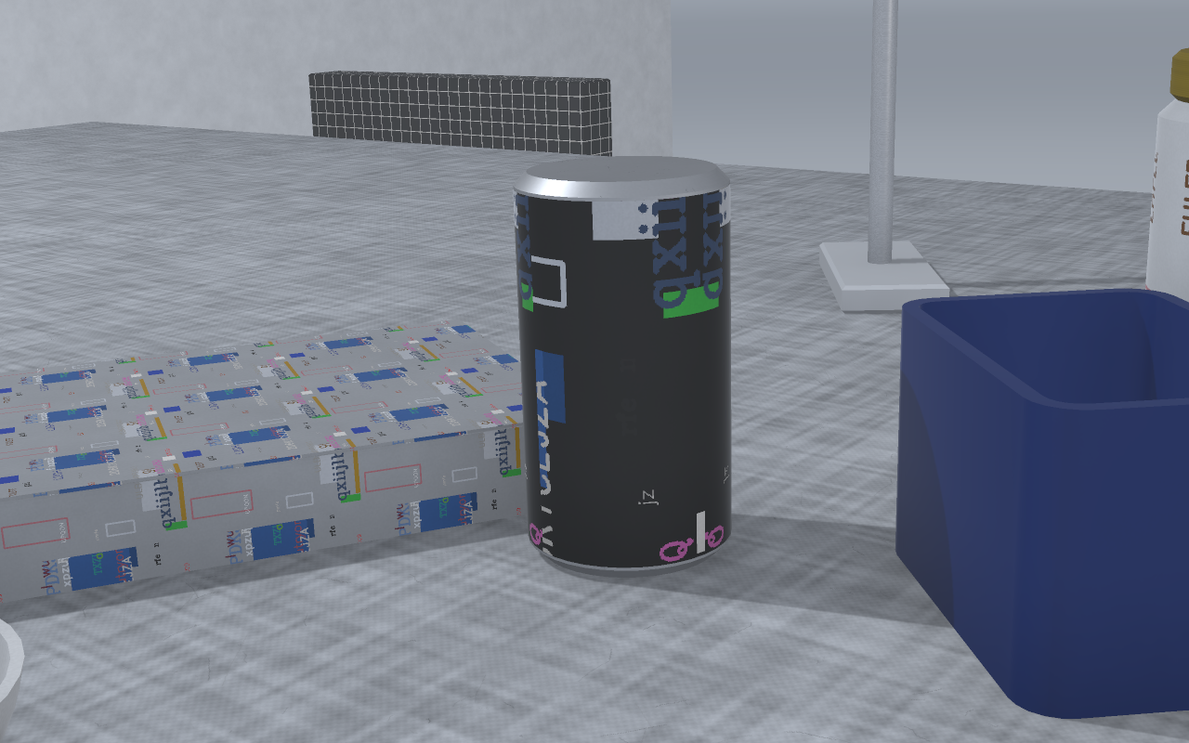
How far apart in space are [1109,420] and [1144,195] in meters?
0.849

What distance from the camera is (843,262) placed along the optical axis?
0.838 metres

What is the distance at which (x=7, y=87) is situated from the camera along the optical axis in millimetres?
3593

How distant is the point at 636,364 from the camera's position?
0.433 meters

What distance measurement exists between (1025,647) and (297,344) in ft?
1.149

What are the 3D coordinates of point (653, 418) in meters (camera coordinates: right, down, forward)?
(0.017, 0.014, 0.438)

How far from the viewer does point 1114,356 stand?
464 mm

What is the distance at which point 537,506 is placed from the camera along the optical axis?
0.463 meters

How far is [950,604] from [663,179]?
0.476ft

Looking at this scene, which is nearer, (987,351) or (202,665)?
(202,665)

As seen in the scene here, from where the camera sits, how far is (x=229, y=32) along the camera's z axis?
4079 mm

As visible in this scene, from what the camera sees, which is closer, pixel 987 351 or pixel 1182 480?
pixel 1182 480

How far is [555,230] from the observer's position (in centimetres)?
42.9

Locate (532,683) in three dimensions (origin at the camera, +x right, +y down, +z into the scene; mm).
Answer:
(-16, 82, 390)

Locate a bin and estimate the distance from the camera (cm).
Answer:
(1052,490), 35.0 cm

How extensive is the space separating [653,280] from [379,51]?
425.6 centimetres

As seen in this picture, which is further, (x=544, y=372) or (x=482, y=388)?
(x=482, y=388)

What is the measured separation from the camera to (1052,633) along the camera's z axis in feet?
1.178
